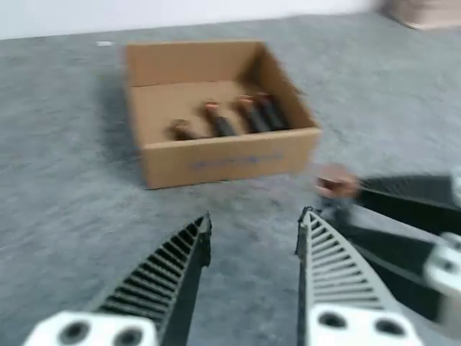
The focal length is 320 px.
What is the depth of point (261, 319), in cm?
22.3
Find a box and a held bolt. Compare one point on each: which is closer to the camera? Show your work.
Box: at (217, 162), depth ~ 27.3 cm
Held bolt: at (333, 184), depth ~ 15.7 cm
Depths: 15.7 < 27.3
Closer: held bolt
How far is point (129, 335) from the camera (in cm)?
7.2
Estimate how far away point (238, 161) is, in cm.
28.0
